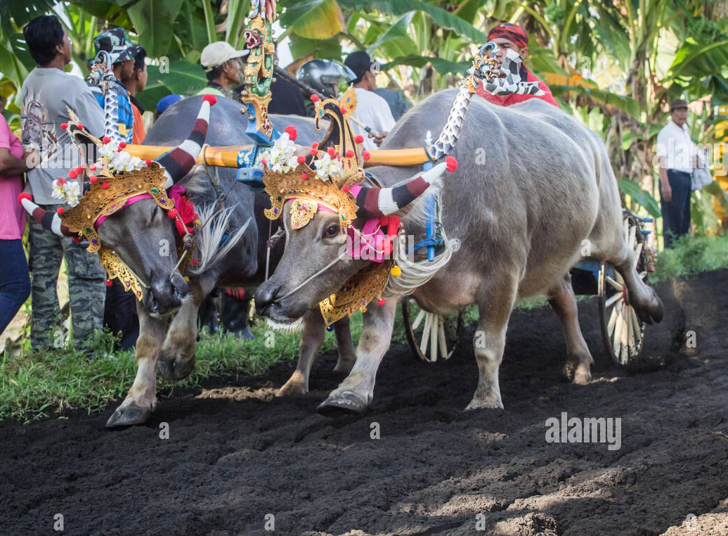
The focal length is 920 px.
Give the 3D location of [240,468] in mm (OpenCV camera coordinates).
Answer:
(-592, 964, 4405)

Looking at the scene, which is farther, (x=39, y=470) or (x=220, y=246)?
(x=220, y=246)

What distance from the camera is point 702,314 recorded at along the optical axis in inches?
362

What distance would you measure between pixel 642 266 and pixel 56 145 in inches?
186

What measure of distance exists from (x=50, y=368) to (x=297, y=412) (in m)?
1.92

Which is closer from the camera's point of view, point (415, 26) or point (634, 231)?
point (634, 231)

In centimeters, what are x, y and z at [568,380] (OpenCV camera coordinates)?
(149, 82, 663)

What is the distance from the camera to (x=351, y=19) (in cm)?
1117

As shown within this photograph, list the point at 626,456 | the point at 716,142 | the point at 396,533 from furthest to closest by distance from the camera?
the point at 716,142 > the point at 626,456 > the point at 396,533

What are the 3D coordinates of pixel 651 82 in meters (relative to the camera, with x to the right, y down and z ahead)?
(4.44, -2.85, 14.13)

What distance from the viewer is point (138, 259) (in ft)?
16.1

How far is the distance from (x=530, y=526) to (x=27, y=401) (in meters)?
3.54

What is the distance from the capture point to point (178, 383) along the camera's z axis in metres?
6.26

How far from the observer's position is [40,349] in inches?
264

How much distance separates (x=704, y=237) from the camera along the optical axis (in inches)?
631

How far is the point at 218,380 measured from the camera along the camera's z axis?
6.70 metres

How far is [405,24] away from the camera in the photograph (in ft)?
30.9

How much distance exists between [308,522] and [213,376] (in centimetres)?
324

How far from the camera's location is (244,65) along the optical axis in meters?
7.00

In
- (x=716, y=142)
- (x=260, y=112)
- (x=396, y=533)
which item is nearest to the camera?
(x=396, y=533)

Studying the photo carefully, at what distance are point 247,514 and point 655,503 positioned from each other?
5.45 ft

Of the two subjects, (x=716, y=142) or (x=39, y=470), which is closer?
(x=39, y=470)

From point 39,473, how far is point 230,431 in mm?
1049
